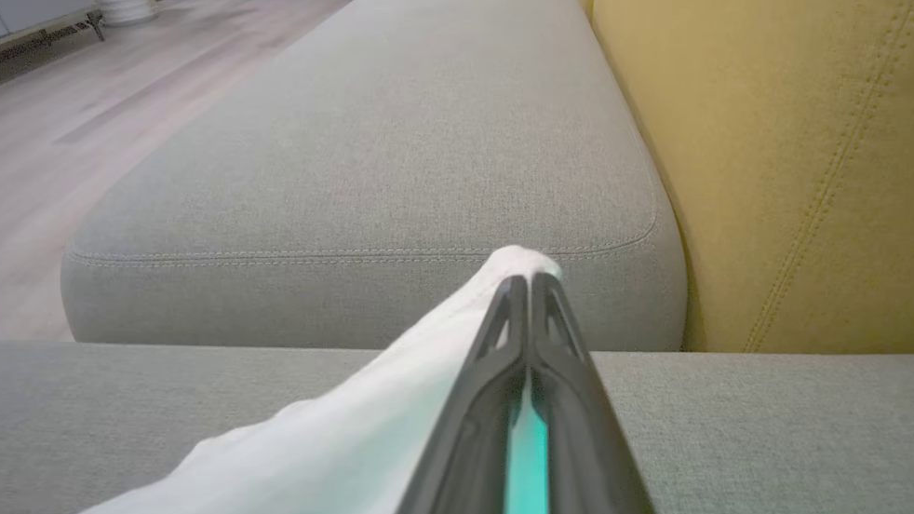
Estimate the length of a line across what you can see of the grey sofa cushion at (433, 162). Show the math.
Actual size ≈ 49.6 cm
Opposite edges: (145, 160), (653, 165)
Apparent size = √((653 − 145)² + (165 − 160)²) = 508 px
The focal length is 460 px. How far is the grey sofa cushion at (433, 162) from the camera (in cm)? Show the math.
Distance = focal length × actual size / apparent size = 460 × 49.6 / 508 = 44.9 cm
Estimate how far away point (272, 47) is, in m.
2.050
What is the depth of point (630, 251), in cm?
36.7
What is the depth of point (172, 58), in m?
1.986
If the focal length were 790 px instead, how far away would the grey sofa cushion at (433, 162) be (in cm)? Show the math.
Distance = focal length × actual size / apparent size = 790 × 49.6 / 508 = 77.1 cm
